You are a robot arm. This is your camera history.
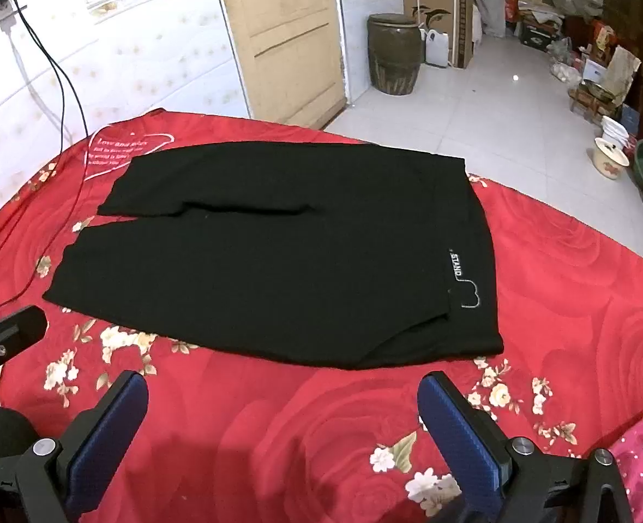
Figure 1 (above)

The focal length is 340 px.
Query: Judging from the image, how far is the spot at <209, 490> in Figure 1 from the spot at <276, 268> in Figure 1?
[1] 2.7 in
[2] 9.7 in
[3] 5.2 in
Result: 2
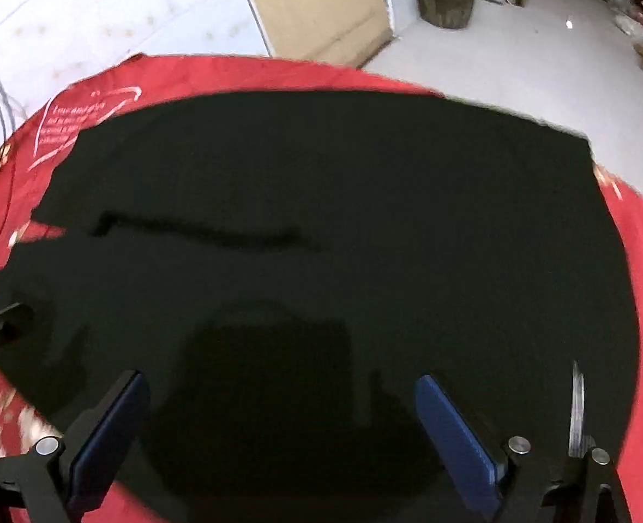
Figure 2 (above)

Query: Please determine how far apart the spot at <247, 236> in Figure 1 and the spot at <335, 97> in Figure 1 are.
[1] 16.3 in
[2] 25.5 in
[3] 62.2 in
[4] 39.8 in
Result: 3
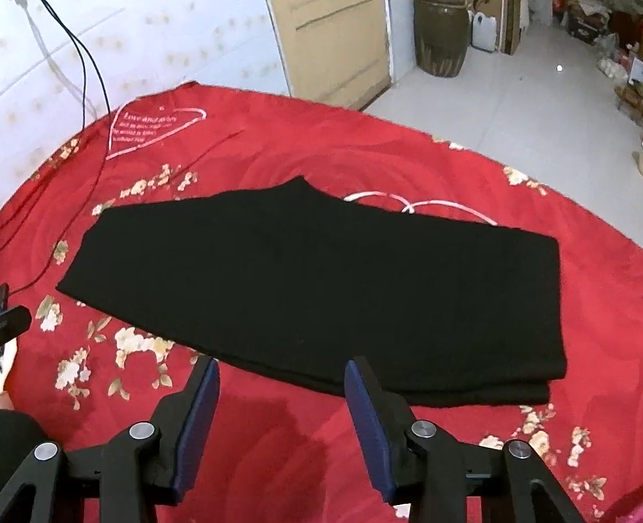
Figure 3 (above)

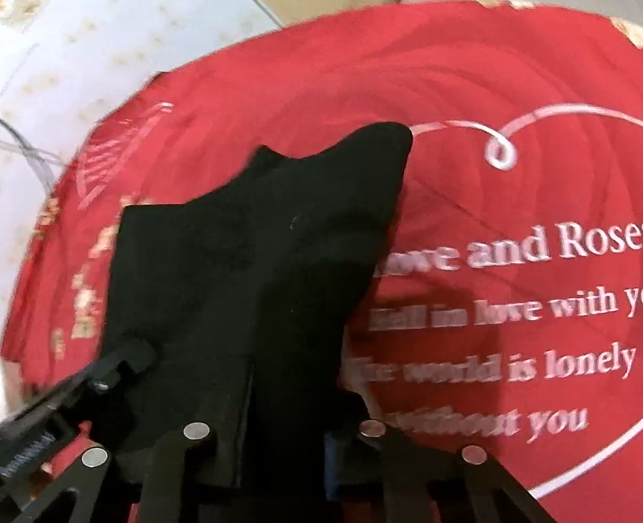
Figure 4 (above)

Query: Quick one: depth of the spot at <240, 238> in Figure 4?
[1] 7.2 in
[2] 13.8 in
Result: 1
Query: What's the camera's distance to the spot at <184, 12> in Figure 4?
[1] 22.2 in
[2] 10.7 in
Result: 1
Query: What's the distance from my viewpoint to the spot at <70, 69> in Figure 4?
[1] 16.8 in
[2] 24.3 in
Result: 1
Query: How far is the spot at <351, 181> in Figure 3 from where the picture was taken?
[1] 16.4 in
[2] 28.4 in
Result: 1
